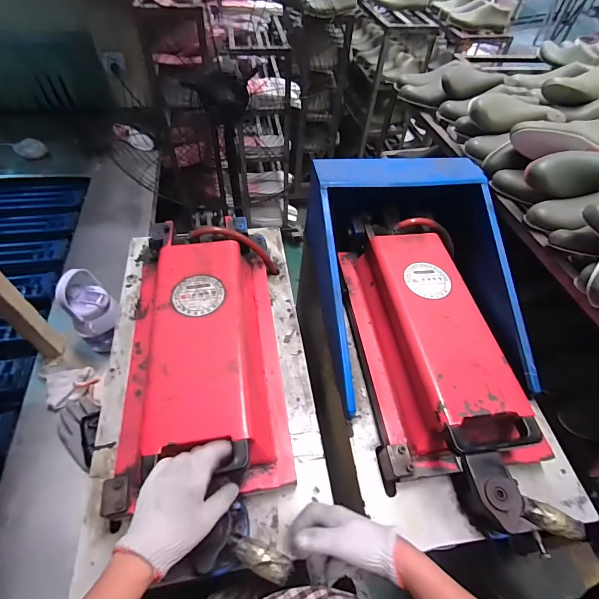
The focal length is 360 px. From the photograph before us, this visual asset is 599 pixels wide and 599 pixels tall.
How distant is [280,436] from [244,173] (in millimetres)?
1437

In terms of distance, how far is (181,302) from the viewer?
669 millimetres

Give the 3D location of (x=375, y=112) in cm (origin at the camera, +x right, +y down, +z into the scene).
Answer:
(40.6, -101.8, 187.7)

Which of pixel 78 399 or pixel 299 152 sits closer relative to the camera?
pixel 78 399

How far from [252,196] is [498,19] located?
4.710ft

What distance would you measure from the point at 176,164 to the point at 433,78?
3.635 ft

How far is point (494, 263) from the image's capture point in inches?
31.94

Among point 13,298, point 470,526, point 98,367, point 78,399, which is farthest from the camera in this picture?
point 98,367

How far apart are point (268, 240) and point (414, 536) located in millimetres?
712

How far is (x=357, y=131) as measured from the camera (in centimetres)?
222.0

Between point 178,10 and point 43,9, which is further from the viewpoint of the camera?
point 43,9

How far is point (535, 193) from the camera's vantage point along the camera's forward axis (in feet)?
2.538

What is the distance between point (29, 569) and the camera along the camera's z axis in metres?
0.674

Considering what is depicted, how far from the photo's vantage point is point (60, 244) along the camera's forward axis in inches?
44.91

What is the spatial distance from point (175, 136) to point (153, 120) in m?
0.105

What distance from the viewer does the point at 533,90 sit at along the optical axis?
1.041m

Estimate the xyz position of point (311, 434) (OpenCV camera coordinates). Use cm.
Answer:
(2.2, 24.6, 67.8)

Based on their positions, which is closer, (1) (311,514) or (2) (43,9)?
(1) (311,514)

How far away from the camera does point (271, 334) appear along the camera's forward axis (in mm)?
749

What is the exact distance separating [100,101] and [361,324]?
5.256 ft

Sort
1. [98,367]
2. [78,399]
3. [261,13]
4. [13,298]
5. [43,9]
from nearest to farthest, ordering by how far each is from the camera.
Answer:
[13,298]
[78,399]
[98,367]
[43,9]
[261,13]

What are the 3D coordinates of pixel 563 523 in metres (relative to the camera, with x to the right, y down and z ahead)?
(0.398, 0.336, 0.560)

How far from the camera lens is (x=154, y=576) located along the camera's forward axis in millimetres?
405
